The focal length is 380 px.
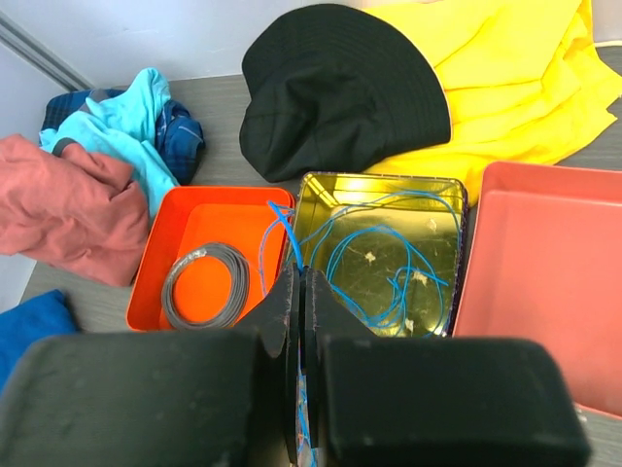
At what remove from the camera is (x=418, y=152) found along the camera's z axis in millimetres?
416

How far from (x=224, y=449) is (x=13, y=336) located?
2.116ft

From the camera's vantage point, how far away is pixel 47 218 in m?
0.453

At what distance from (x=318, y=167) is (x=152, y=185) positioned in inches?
8.69

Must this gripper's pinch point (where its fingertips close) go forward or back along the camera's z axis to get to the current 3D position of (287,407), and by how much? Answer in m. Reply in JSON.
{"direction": "back", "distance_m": 0.091}

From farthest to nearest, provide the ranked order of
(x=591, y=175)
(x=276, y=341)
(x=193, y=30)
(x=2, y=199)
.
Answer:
(x=193, y=30), (x=2, y=199), (x=591, y=175), (x=276, y=341)

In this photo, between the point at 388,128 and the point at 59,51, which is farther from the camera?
the point at 59,51

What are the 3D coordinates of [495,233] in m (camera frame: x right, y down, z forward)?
(0.185, 0.001, 0.385)

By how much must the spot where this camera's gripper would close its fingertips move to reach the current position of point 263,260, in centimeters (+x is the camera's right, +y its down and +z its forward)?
(-5.7, 1.5, 31.6)

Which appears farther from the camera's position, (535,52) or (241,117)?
(241,117)

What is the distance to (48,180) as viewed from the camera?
419mm

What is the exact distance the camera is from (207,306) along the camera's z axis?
1.539 ft

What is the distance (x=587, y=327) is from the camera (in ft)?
1.091

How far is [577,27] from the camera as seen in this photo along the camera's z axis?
1.141 ft

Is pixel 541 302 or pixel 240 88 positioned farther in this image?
pixel 240 88

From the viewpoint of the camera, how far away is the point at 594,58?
0.397 meters

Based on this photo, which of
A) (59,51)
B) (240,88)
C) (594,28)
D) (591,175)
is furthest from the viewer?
(59,51)

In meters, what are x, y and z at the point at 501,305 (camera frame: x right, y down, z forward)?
(0.180, 0.070, 0.361)

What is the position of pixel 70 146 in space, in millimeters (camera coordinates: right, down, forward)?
(-281, -100, 437)

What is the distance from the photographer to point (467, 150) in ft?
1.290

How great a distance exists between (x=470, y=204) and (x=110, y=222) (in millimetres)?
422

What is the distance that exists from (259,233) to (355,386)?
453mm

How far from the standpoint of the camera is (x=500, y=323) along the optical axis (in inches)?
14.05

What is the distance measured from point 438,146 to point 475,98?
58 millimetres

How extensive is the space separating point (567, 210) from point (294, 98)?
0.304 metres

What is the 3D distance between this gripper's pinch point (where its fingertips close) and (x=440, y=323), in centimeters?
25.8

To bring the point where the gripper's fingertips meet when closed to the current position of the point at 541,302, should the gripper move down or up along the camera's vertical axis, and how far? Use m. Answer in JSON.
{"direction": "down", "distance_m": 0.046}
